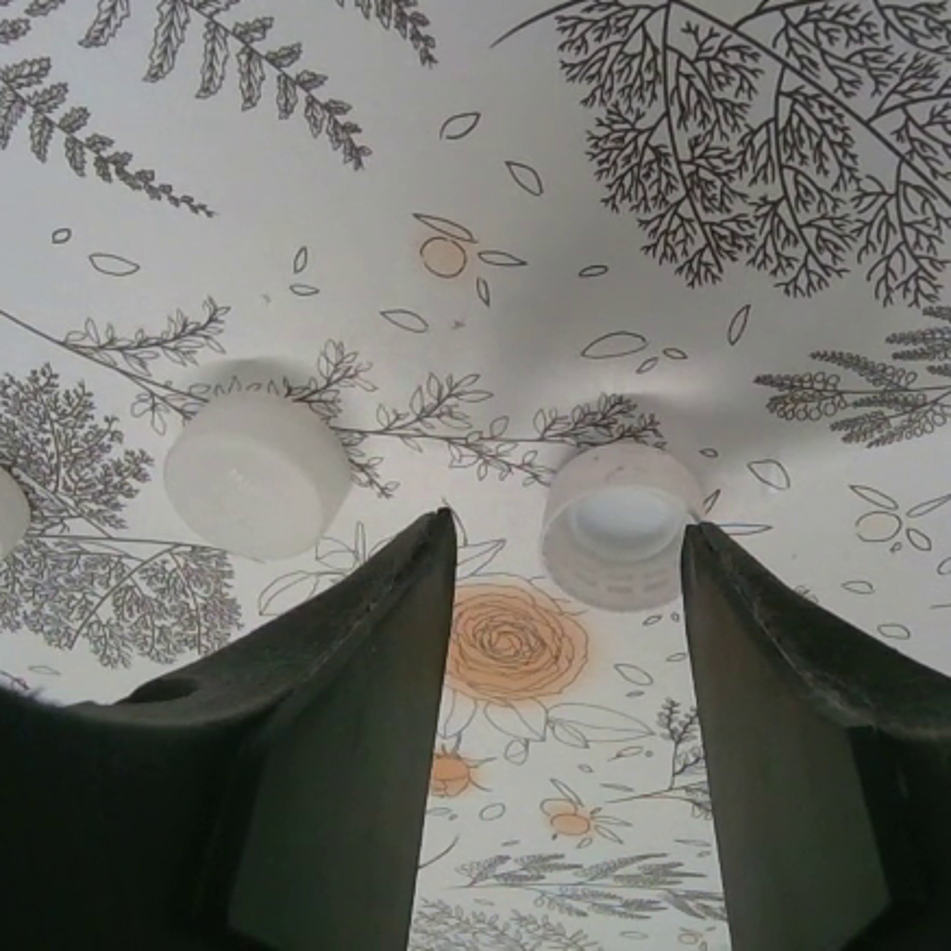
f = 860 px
**In the robot's view, is the smooth-topped white cap at pixel (257, 473) narrower than 8 cm? True or false?**
true

**How must the smooth-topped white cap at pixel (257, 473) translate in the camera frame (left/right, up/down, forward/back) to arrive where the small white ridged cap at pixel (623, 523) is?**
right: 6.7 cm, then down: 1.0 cm, then forward: 0.6 cm

